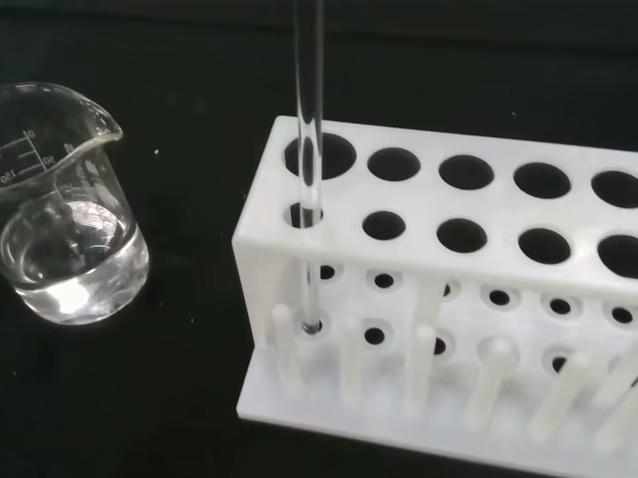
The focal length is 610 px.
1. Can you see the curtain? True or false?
false
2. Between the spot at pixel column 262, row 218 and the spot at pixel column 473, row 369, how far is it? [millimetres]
123
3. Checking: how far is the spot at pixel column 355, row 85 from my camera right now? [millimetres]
415
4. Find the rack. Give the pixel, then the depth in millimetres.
column 439, row 261, 211 mm
